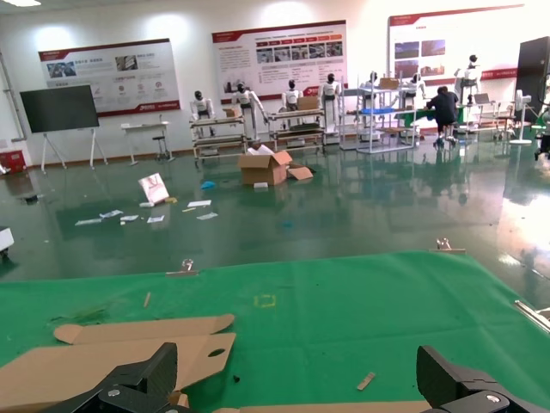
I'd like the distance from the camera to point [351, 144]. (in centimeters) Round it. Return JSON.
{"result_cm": 664}

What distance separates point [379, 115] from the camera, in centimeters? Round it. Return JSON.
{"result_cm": 640}

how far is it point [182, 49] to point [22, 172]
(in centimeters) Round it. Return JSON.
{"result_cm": 417}

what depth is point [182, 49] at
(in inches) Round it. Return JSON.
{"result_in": 251}

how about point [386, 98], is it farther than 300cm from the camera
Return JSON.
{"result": true}

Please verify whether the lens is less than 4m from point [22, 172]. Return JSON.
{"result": false}

